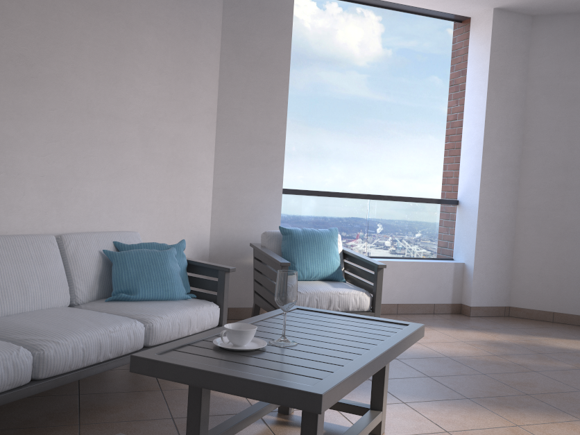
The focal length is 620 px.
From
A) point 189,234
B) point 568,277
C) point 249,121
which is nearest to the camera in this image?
point 189,234

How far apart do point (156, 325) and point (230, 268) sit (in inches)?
26.4

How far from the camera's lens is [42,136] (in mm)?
3395

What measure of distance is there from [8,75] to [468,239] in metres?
4.26

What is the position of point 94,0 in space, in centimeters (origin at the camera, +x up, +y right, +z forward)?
(128, -115, 366)

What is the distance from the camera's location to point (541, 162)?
5.81 meters

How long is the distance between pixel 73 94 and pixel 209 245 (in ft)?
5.80

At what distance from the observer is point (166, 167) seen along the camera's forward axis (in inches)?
173

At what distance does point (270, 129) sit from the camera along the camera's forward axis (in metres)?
5.06

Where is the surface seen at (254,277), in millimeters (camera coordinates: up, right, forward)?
(-463, -277, 4775)

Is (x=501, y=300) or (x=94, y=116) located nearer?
(x=94, y=116)

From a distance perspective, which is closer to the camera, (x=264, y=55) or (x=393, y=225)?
(x=264, y=55)

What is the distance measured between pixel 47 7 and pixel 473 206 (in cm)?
406

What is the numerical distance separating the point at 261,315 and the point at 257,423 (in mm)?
489

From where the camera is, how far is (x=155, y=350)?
2166 millimetres

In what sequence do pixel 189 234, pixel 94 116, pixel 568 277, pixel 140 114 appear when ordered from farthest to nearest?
pixel 568 277, pixel 189 234, pixel 140 114, pixel 94 116

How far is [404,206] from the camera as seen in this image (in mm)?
5900

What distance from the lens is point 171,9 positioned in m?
4.32

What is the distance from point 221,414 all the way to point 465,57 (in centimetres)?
456

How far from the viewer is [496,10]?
571cm

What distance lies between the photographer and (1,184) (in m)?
3.18

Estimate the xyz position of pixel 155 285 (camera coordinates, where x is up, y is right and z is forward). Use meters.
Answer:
(-0.38, -0.74, 3.42)

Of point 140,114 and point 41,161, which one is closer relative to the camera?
point 41,161
